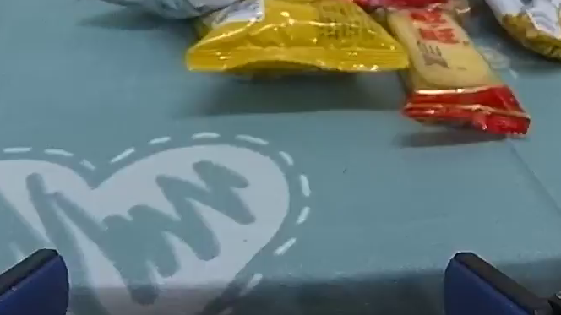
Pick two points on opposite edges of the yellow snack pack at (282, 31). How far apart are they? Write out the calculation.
True size ≈ 7.9 cm
Opposite edges: (205, 31), (386, 32)
Size in pixels = √((386 − 205)² + (32 − 31)²) = 181 px
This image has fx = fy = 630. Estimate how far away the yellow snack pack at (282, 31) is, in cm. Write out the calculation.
Depth = focal length × true size / size in pixels = 630 × 7.9 / 181 = 27.5 cm
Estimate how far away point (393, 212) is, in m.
0.218
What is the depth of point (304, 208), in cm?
22.2
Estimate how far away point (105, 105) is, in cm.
28.5
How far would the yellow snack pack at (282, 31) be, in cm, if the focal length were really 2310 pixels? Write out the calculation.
Depth = focal length × true size / size in pixels = 2310 × 7.9 / 181 = 100.8 cm
